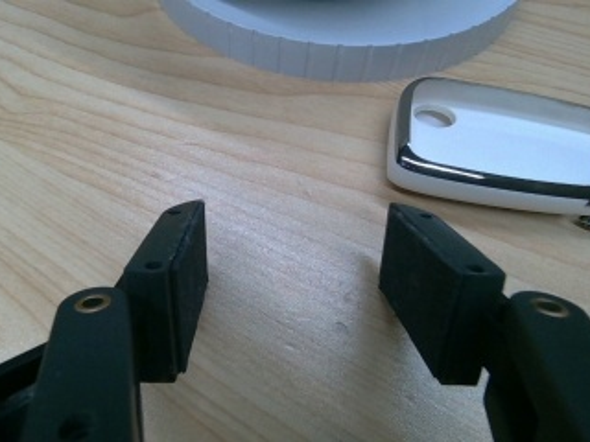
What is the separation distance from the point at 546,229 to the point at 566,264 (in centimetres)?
1.1

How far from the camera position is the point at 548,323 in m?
0.064

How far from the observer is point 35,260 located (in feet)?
0.345

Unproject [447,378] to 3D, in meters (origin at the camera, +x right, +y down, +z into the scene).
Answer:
(0.028, 0.029, 0.076)

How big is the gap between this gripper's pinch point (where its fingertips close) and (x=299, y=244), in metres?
0.002

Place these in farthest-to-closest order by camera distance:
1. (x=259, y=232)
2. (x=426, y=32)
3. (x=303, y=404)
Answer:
(x=426, y=32)
(x=259, y=232)
(x=303, y=404)

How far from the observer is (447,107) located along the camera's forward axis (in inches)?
5.16

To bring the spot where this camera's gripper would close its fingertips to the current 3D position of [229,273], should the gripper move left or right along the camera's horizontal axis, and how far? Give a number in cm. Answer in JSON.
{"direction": "left", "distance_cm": 1.8}

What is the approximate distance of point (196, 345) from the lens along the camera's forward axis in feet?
0.321

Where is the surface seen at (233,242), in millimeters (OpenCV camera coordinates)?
(-18, 6, 113)

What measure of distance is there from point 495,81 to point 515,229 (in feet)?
0.210

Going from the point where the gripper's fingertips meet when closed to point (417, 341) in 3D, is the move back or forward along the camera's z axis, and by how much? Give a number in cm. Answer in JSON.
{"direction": "back", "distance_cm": 3.1}

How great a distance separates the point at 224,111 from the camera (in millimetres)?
137

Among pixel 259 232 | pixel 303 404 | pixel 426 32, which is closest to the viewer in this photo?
pixel 303 404

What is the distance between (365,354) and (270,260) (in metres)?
0.035

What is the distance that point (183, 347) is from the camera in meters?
0.070

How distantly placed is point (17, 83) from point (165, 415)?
0.128 m

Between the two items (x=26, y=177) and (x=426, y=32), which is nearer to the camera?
(x=26, y=177)

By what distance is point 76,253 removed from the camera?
0.351ft

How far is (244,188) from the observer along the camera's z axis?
0.401 feet

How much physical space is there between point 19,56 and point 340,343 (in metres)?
0.156

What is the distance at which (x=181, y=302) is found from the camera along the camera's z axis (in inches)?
2.75

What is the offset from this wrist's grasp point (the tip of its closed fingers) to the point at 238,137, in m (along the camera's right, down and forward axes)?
(-0.019, -0.034, 0.020)

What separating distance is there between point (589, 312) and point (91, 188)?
0.472 ft

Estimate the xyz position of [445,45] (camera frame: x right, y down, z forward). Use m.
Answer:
(0.053, -0.062, 0.146)

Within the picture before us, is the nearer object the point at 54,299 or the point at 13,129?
the point at 54,299
